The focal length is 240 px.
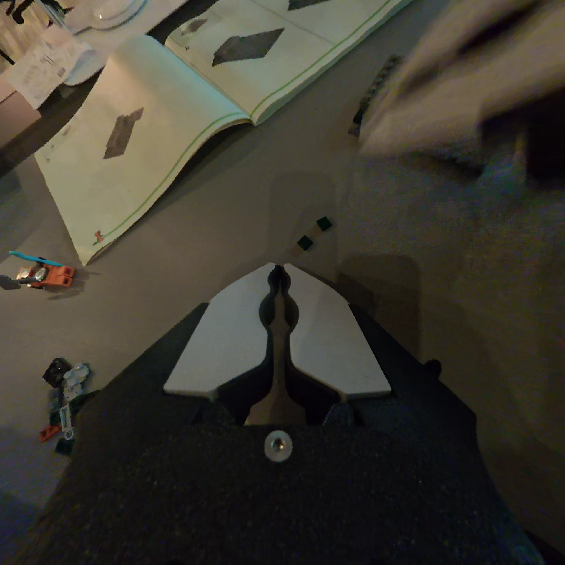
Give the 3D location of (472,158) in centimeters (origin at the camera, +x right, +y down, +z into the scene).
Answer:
(12.5, -8.2, 15.6)

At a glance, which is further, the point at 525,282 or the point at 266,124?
the point at 266,124

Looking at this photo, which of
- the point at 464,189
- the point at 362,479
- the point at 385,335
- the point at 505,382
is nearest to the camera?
the point at 362,479

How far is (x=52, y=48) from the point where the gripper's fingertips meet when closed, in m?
0.434

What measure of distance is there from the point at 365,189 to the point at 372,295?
7.8 cm

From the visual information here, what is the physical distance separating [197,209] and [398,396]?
0.625 ft

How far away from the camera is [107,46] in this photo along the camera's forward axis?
11.35 inches

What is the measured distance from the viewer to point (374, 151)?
176 mm

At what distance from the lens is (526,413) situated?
0.118m

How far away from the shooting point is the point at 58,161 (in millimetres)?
249

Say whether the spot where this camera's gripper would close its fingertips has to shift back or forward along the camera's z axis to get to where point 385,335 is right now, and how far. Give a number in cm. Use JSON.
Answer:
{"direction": "back", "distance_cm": 6.2}

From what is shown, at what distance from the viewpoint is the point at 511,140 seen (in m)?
0.094

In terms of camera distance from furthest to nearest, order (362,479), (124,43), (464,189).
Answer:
(124,43), (464,189), (362,479)

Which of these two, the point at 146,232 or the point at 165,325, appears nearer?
the point at 165,325

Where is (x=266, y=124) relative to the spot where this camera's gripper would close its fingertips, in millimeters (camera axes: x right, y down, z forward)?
(-13, -128, 62)

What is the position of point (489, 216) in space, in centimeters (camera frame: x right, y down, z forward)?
(12.8, -4.1, 14.7)

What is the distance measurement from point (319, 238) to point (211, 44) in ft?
0.804

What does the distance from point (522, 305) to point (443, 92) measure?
11.8 cm

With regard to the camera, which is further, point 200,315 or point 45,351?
point 45,351

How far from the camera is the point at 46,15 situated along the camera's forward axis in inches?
73.18

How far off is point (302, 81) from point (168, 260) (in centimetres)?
19.0

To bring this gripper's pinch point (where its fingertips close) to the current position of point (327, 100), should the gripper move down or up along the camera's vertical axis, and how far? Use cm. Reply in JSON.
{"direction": "up", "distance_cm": 14.4}

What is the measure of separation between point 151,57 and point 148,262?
20.7cm

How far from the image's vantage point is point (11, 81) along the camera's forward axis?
12.18 inches

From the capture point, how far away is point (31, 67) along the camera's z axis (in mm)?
301

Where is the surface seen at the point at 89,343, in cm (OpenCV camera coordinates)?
(-14.8, 4.7, 18.2)

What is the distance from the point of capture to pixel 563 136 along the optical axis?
7.8 centimetres
